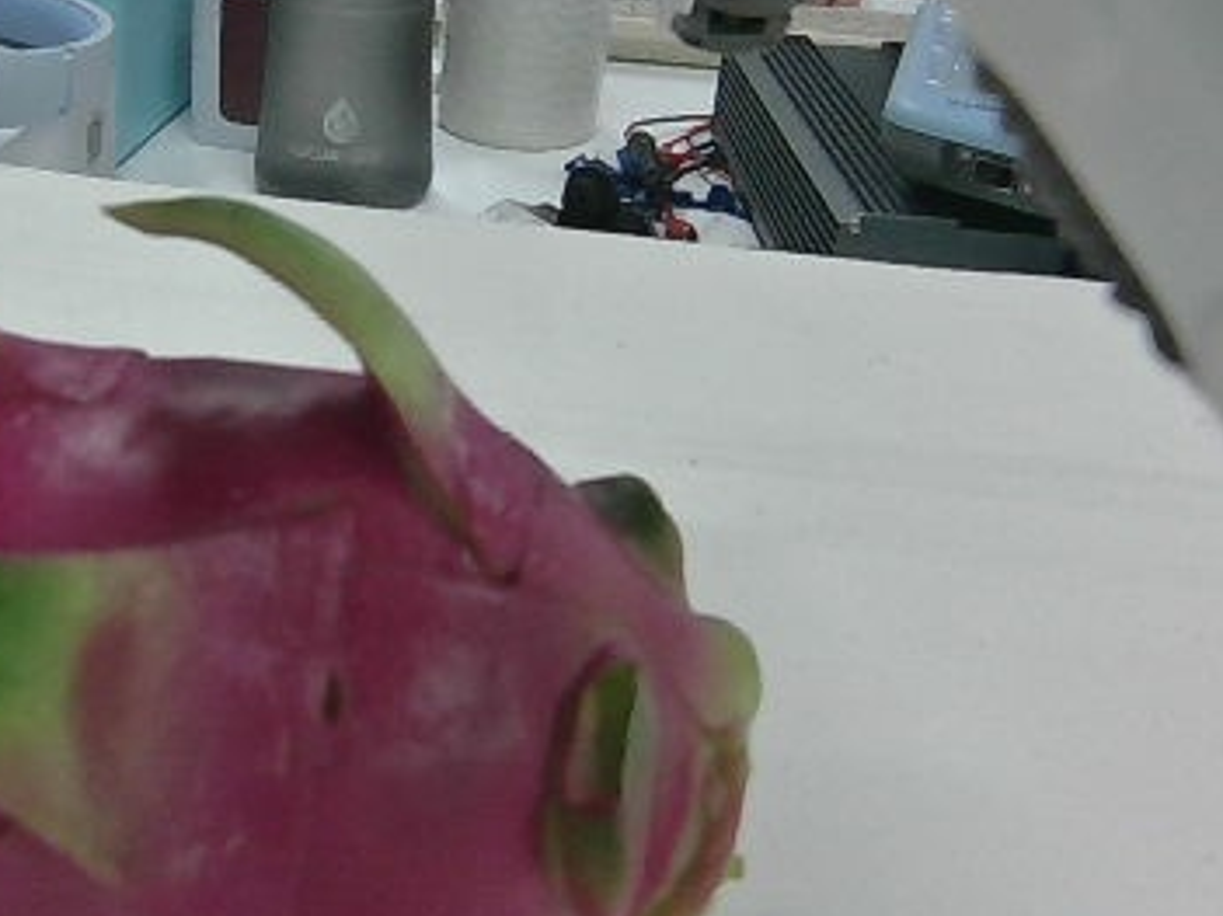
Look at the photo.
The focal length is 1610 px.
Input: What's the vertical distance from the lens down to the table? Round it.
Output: 19cm.
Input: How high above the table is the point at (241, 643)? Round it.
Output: 9cm.
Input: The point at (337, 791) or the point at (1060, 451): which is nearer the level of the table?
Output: The point at (1060, 451).
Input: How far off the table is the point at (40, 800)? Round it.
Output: 8cm.
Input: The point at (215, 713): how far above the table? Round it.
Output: 8cm.
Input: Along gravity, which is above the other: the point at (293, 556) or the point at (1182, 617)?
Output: The point at (293, 556).
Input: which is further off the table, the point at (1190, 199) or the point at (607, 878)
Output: The point at (1190, 199).
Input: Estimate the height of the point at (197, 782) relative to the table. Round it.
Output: 8cm.
